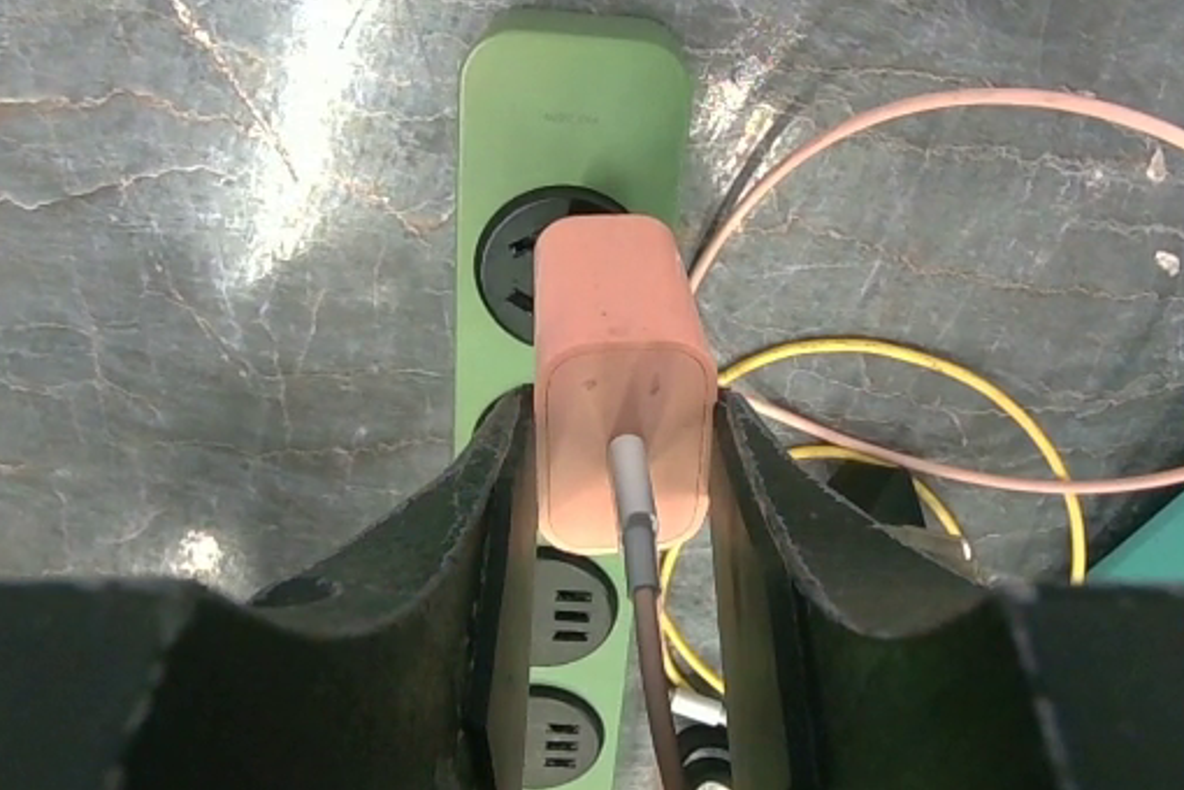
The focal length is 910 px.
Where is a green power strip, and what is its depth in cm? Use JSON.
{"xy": [569, 105], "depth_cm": 17.4}
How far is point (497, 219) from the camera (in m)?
0.18
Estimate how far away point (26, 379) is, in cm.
22.8
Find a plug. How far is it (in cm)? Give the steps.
Pixel: (623, 349)
Edges: (535, 384), (713, 384)
Apparent size = 713 - 535 = 178 px
True size ≈ 2.7 cm
Depth = focal length · true size / apparent size = 910 · 2.7 / 178 = 13.8 cm
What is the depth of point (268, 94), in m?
0.20
